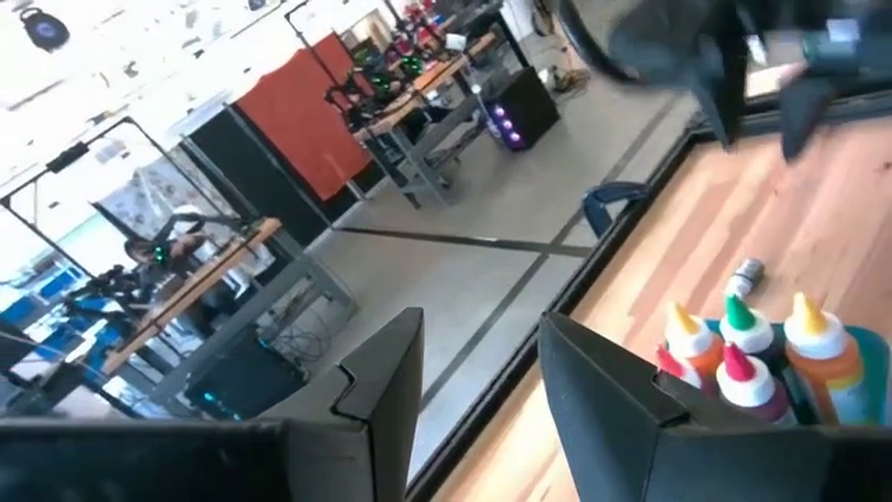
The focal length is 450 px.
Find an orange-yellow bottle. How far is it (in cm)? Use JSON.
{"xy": [823, 346], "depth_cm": 25.6}
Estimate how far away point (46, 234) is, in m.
3.469
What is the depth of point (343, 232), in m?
5.038
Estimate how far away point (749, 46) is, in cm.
21.6
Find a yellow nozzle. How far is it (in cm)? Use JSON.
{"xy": [810, 318], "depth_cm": 26.3}
